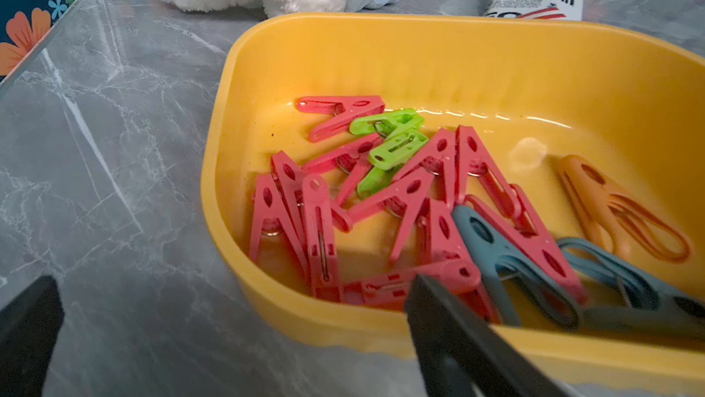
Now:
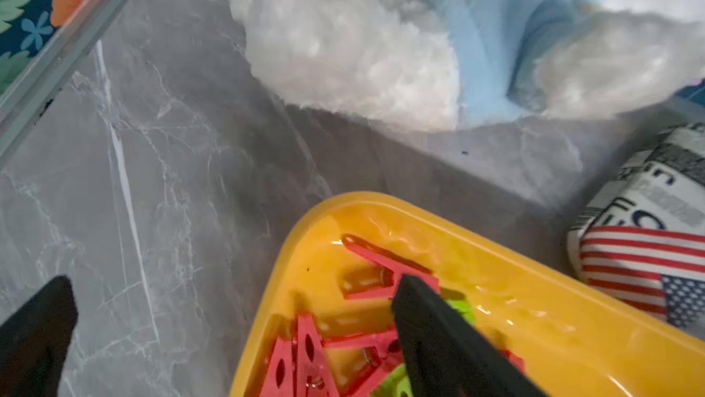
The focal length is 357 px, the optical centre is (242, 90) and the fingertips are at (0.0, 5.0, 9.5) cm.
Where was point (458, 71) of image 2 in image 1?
out of view
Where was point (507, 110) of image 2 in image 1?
out of view
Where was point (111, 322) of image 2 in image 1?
[89, 233]
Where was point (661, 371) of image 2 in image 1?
[568, 82]
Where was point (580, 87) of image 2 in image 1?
out of view
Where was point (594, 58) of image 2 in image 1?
out of view
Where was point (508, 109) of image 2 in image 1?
out of view
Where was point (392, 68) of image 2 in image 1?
out of view
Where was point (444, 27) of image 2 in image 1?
out of view
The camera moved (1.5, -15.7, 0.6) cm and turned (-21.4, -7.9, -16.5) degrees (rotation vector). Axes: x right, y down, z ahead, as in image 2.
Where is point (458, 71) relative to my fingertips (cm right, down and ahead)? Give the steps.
Match in image 1: out of view, so can't triangulate
Depth ≈ 18.8 cm
Right of the camera = (x - centre x) * depth / focal length = (458 - 242) * 18.8 / 357 = 11.4 cm
Down from the camera = (y - centre y) * depth / focal length = (71 - 90) * 18.8 / 357 = -1.0 cm
From the fingertips = (right, down, depth) - fingertips = (11.4, -1.0, 18.8) - (0.0, 5.0, 9.5) = (11.4, -6.0, 9.3) cm
Is that point where the fingertips would close? no
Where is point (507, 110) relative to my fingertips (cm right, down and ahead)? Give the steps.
Match in image 1: out of view, so can't triangulate
Depth ≈ 19.9 cm
Right of the camera ≈ 14.9 cm
Down from the camera ≈ 1.0 cm
From the fingertips = (right, down, depth) - fingertips = (14.9, 1.0, 19.9) - (0.0, 5.0, 9.5) = (14.9, -4.0, 10.4) cm
Is that point where the fingertips would close? no
